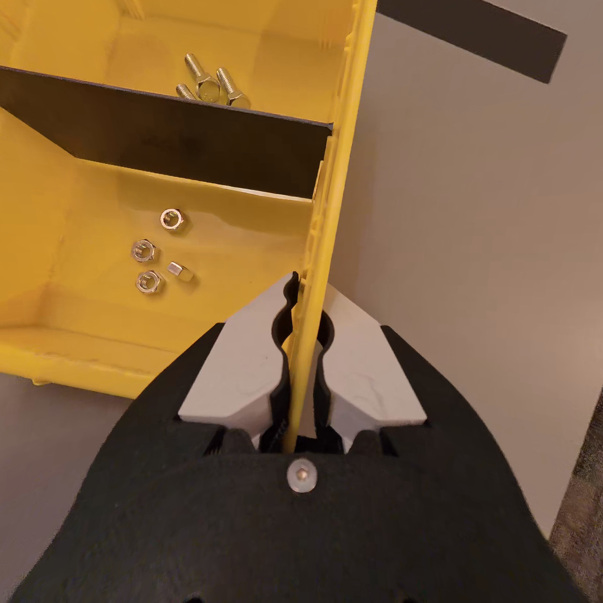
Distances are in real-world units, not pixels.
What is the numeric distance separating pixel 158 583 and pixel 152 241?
199mm

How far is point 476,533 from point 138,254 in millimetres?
222

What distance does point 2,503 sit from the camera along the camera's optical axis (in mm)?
181

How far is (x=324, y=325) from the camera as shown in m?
0.100

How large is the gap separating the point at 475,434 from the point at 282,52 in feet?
0.898

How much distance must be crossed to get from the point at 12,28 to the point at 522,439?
41.6 cm

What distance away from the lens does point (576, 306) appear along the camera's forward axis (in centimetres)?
19.0

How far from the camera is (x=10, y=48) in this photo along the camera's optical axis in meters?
0.146

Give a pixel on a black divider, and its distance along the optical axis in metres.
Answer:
(182,143), 0.153 metres

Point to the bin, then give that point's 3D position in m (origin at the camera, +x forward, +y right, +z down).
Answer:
(81,326), at (0.188, -0.163, 0.019)

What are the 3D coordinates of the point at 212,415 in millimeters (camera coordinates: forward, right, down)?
(64, -23, 29)

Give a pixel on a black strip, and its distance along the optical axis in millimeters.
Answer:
[473, 35], 208 millimeters

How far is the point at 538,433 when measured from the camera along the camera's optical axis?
18.3 cm

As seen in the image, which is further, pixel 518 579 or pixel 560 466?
pixel 560 466

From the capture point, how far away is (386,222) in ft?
0.646

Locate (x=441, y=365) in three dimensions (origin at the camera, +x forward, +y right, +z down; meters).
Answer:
(0.188, 0.104, 0.047)

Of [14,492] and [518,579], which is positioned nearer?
[518,579]

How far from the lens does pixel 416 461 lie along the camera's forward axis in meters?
0.055

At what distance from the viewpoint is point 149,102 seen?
0.127 meters

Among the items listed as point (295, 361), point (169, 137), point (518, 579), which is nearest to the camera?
point (518, 579)
